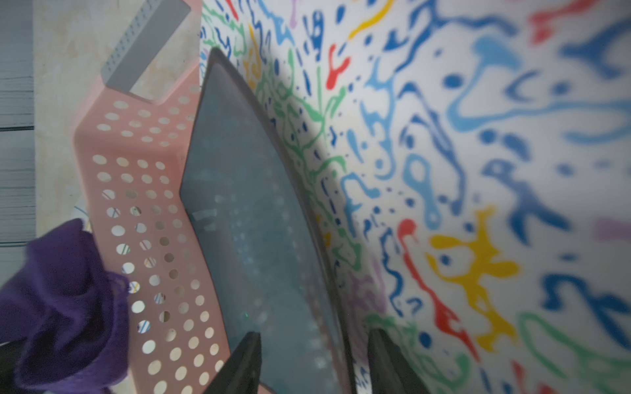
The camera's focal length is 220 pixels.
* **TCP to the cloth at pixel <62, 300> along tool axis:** 0.040 m
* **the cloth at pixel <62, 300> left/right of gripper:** left
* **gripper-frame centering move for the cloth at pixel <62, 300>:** left by 0.164 m, down by 0.026 m
